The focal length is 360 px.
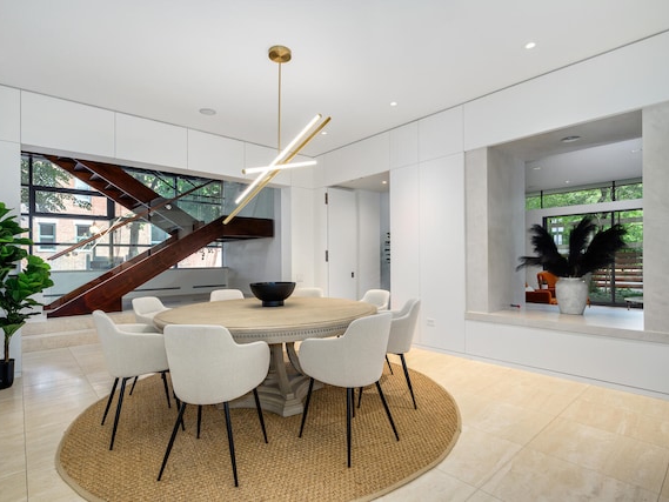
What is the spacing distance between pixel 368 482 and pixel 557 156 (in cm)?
639

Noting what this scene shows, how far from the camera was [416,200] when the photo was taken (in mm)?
4753

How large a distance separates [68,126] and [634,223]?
33.3ft

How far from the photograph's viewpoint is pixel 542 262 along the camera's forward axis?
4.10 m

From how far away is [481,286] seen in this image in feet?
13.5

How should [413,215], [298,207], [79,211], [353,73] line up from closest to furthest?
[353,73] → [413,215] → [298,207] → [79,211]

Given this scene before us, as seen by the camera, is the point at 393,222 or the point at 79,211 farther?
the point at 79,211

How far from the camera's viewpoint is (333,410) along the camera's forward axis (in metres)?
2.78

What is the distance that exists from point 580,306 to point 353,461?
10.6 ft

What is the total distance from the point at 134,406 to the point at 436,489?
2402 millimetres

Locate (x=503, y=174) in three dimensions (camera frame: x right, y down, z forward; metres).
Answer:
(2.06, -0.93, 4.41)

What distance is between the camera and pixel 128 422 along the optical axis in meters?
2.57

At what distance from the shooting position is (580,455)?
2186mm

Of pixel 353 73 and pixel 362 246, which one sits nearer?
pixel 353 73

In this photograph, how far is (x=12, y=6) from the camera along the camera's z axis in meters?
2.46

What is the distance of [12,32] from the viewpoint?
2.75 meters

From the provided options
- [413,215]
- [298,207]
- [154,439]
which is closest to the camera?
[154,439]

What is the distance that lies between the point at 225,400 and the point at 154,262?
5584 mm

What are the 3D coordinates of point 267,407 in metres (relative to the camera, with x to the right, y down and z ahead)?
(-0.53, 1.24, 2.79)

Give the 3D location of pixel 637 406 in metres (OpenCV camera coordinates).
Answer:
(2.39, 1.22, 2.88)

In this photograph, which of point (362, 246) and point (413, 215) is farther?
point (362, 246)

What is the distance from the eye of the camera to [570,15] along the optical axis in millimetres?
2753

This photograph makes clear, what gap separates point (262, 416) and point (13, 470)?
4.72 feet
